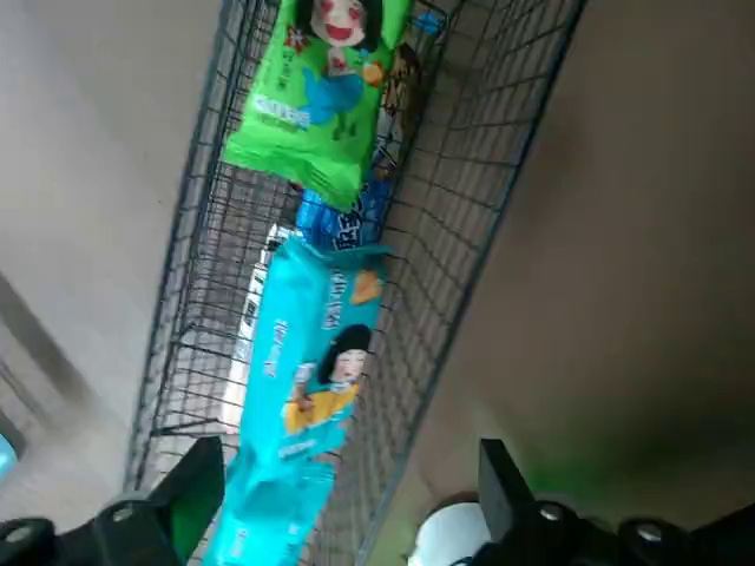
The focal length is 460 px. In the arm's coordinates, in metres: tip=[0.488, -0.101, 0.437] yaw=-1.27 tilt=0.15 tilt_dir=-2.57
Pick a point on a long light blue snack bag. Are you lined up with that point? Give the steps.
Long light blue snack bag: at (309, 376)
Spot straight below the gripper: (356, 372)
Error right in the picture ≈ -0.018 m
Error up in the picture ≈ 0.009 m
Picture right, in the arm's axes = (cos(yaw), sin(yaw)) = (cos(-1.27), sin(-1.27)) = (0.296, -0.955)
Picture up, in the arm's axes = (-sin(yaw), cos(yaw)) = (0.955, 0.296)
Move = error right * picture right + error up * picture up = -0.018 * (0.296, -0.955) + 0.009 * (0.955, 0.296) = (0.003, 0.020) m
Goal = tip + move = (0.488, -0.101) + (0.003, 0.020) = (0.491, -0.081) m
Distance to move = sqrt(0.003^2 + 0.020^2) = 0.02022 m
Lined up (within 0.02 m)? 0.02022 >= 0.02, so no
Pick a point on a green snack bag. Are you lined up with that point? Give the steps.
Green snack bag: at (320, 93)
Spot straight below the gripper: (356, 372)
Error right in the picture ≈ -0.010 m
Error up in the picture ≈ 0.117 m
Picture right, in the arm's axes = (cos(yaw), sin(yaw)) = (cos(-1.27), sin(-1.27)) = (0.296, -0.955)
Picture up, in the arm's axes = (-sin(yaw), cos(yaw)) = (0.955, 0.296)
Move = error right * picture right + error up * picture up = -0.010 * (0.296, -0.955) + 0.117 * (0.955, 0.296) = (0.109, 0.044) m
Goal = tip + move = (0.488, -0.101) + (0.109, 0.044) = (0.597, -0.057) m
Distance to move = sqrt(0.109^2 + 0.044^2) = 0.118 m
Lined up (within 0.02 m)? 0.118 >= 0.02, so no
